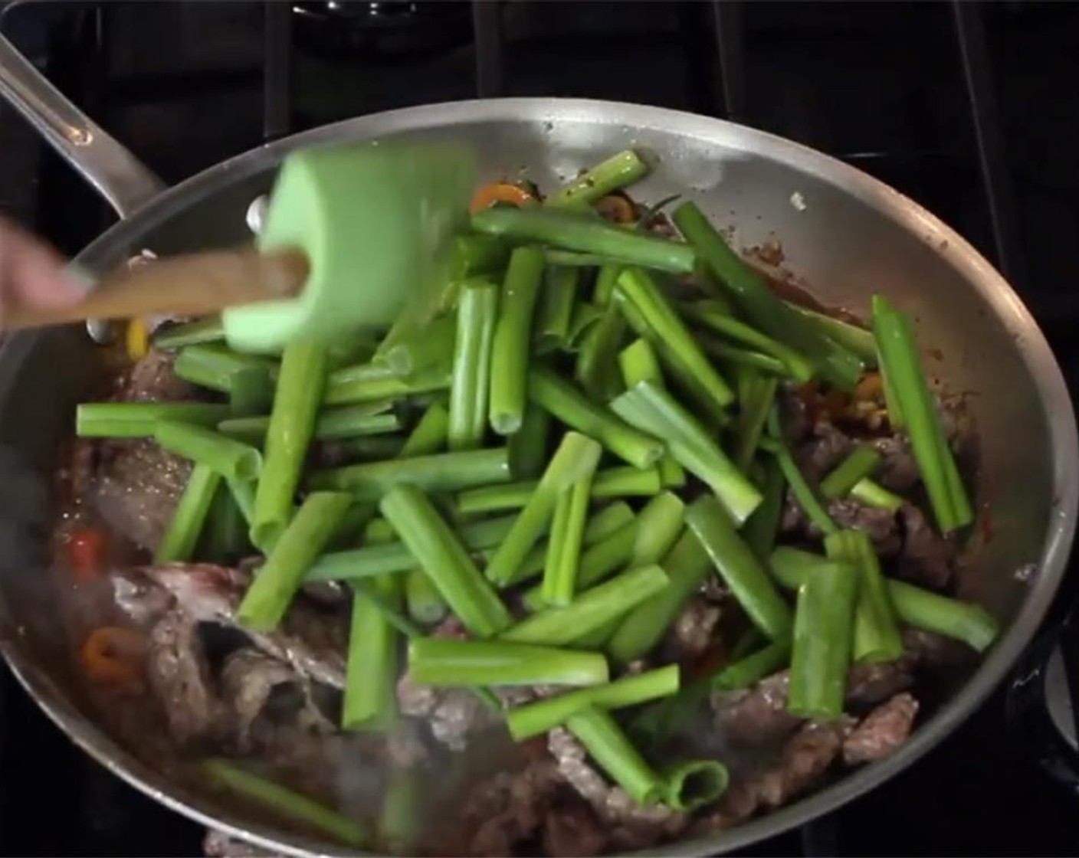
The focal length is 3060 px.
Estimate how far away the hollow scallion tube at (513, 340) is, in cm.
81.7
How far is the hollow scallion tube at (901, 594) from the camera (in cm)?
80.5
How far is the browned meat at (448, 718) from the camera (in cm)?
79.7
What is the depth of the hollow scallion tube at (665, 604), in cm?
79.8
